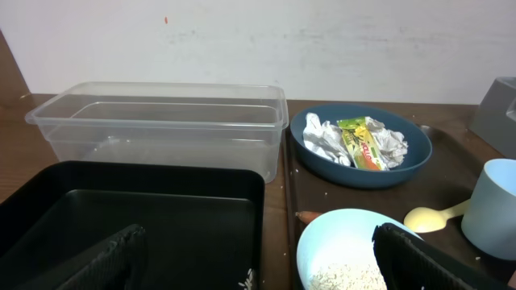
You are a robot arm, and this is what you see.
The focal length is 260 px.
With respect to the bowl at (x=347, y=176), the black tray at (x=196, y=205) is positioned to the left in the frame.
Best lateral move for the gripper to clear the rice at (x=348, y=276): left.
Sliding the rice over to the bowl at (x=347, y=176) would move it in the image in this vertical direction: up.
